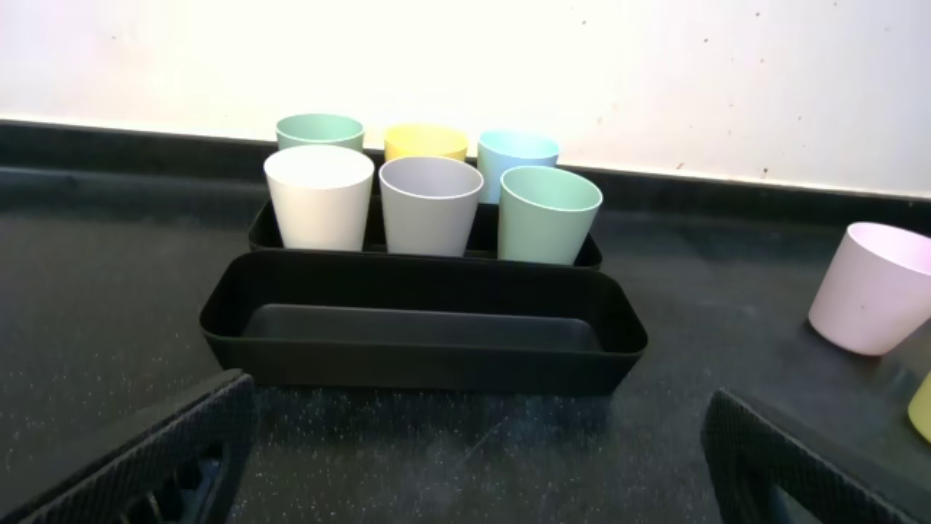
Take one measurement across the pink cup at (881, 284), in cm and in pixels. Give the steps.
True size ≈ 10.1 cm
Edge pixels: (855, 351), (903, 231)
Size in the image = sqrt((903 - 855)^2 + (351 - 231)^2) = 129 px
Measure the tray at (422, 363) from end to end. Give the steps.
True size ≈ 26.4 cm
Edge pixels: (201, 314), (643, 329)
Size in the image = sqrt((643 - 201)^2 + (329 - 314)^2) = 442 px
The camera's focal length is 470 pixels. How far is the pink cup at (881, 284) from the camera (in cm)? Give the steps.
Distance = focal length * true size / size in the image = 470 * 10.1 / 129 = 36.8 cm
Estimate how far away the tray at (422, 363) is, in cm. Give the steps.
Distance = focal length * true size / size in the image = 470 * 26.4 / 442 = 28.1 cm
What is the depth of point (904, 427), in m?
0.300
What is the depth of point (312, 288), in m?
0.333
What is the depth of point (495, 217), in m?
0.389
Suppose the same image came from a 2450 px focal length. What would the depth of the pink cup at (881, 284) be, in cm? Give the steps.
Distance = focal length * true size / size in the image = 2450 * 10.1 / 129 = 191.8 cm
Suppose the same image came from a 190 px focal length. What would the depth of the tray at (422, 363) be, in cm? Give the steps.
Distance = focal length * true size / size in the image = 190 * 26.4 / 442 = 11.3 cm
